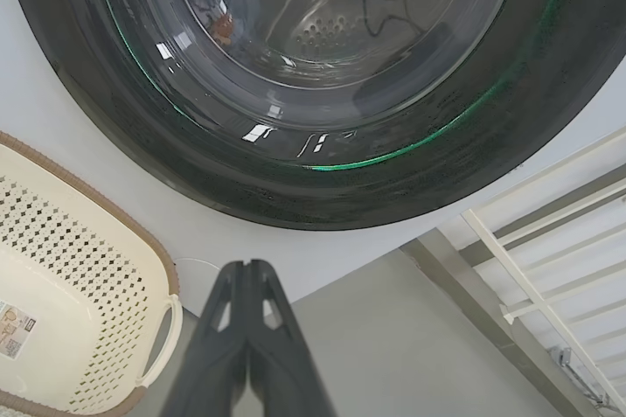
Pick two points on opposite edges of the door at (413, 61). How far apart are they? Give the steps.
Physical size ≈ 43.7 cm
Opposite edges: (49, 61), (620, 61)
Size in the image = 620 - 49 = 571 px
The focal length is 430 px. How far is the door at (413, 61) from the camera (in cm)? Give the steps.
Distance from the camera = focal length * physical size / size in the image = 430 * 43.7 / 571 = 32.9 cm
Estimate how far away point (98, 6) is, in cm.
33.6
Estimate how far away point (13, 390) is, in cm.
41.3
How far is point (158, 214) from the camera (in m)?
0.50
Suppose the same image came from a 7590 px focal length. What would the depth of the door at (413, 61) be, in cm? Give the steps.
Distance from the camera = focal length * physical size / size in the image = 7590 * 43.7 / 571 = 580.9 cm
